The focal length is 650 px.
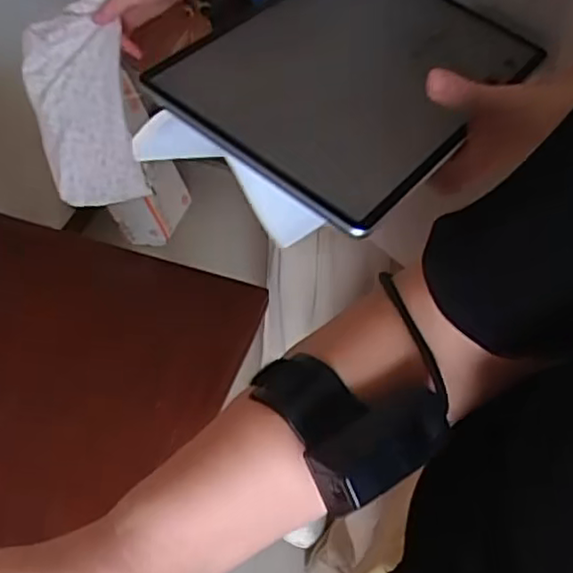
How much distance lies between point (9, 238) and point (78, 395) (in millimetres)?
200

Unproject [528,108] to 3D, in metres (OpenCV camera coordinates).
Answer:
(0.147, -0.108, 0.439)

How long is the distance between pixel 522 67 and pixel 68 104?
0.415 metres

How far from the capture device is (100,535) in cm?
26.1

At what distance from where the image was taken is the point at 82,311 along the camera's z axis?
71.0cm

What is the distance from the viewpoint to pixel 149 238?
1.704 meters

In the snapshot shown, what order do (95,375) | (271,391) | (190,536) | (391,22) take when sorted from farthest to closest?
(95,375) > (391,22) > (271,391) > (190,536)

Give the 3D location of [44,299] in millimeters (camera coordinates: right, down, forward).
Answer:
(-271, 15, 707)

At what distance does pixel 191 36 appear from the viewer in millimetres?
1504

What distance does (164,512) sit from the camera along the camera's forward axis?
0.269 metres

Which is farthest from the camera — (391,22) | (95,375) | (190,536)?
(95,375)

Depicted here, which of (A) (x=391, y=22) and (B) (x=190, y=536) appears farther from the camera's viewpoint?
(A) (x=391, y=22)

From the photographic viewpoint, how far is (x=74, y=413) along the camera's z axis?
684 millimetres

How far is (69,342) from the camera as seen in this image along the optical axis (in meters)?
0.700

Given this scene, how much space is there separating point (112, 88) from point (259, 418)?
47.6 centimetres

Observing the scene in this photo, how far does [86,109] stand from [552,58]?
42.1 centimetres

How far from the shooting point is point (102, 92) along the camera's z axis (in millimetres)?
670

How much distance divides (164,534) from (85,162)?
50.6cm

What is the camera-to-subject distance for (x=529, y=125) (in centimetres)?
44.8

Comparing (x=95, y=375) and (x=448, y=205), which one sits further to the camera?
(x=95, y=375)

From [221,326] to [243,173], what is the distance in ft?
1.125

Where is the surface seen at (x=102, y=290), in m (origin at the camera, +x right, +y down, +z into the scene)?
(-0.208, 0.006, 0.719)
